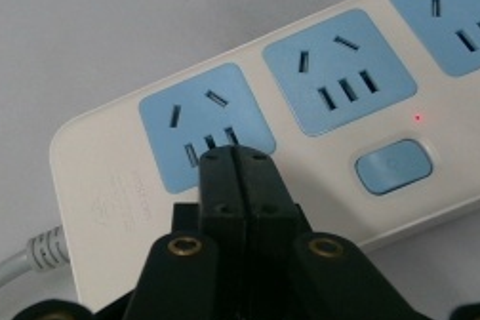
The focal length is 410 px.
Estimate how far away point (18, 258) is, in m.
0.132
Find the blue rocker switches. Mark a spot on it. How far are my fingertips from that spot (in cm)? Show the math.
Where the fingertips would meet: at (222, 180), depth ≈ 11.2 cm
Blue rocker switches: at (393, 166), depth ≈ 10.8 cm
Forward = object depth - fingertip depth = 10.8 - 11.2 = -0.4 cm
Right of the fingertips ≈ 4.4 cm
Down from the fingertips ≈ -0.4 cm
Total distance = √(forward² + right² + down²) = √((-0.4)² + 4.4² + (-0.4)²) = 4.4 cm
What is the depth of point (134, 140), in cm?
12.6
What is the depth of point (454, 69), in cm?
11.4
